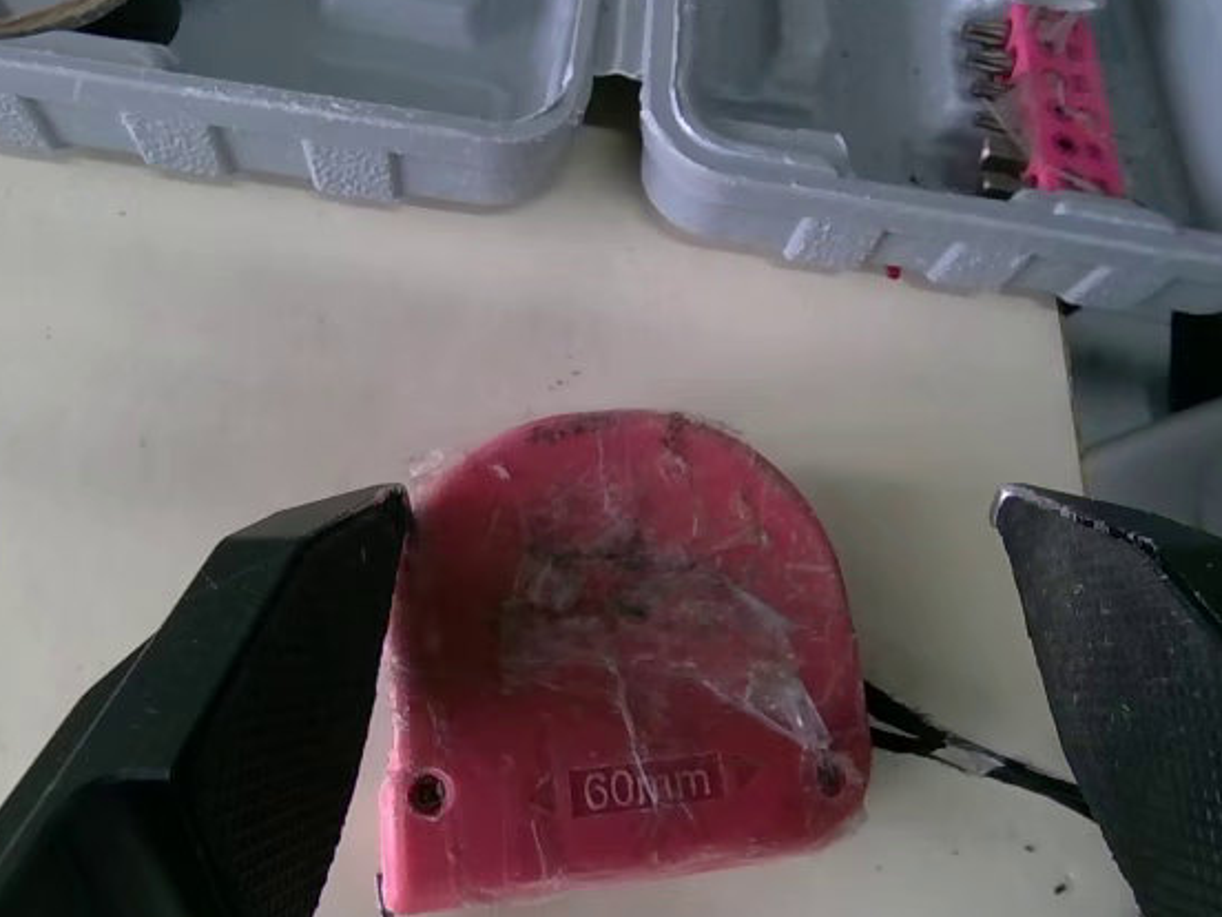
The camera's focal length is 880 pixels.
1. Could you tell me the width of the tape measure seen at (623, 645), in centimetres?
5.4 cm
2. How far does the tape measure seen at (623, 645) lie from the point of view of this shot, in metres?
0.099 m
